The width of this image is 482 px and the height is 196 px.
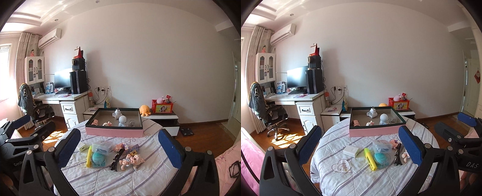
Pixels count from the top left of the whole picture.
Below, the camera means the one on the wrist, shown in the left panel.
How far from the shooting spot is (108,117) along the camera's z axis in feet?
2.064

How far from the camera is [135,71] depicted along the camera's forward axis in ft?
4.811

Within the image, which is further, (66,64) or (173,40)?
(66,64)

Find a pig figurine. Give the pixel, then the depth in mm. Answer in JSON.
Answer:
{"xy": [132, 160], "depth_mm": 249}

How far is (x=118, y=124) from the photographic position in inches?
21.07

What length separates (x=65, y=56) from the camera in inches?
62.15

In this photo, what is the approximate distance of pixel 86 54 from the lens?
4.946 ft

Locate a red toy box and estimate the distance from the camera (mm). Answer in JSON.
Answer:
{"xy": [162, 106], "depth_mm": 1336}

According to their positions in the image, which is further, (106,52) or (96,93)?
(96,93)

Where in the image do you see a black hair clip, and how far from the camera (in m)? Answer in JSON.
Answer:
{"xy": [117, 158], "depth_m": 0.280}

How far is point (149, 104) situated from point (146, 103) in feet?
0.203

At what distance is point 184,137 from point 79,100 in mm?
1864

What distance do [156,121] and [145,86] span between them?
60.6 centimetres

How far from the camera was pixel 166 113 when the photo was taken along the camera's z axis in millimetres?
1344

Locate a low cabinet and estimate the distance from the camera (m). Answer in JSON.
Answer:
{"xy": [162, 117], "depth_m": 1.230}

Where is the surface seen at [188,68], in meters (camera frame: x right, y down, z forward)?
(1.281, -0.641, 1.255)

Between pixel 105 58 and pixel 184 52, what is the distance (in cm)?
145.3

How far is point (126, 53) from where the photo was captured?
140.1 centimetres

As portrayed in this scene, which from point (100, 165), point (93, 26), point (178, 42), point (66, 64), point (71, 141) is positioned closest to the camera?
point (71, 141)

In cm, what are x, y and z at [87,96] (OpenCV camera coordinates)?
(-53.9, -11.3, 155.2)

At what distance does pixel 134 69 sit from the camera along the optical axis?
4.768ft
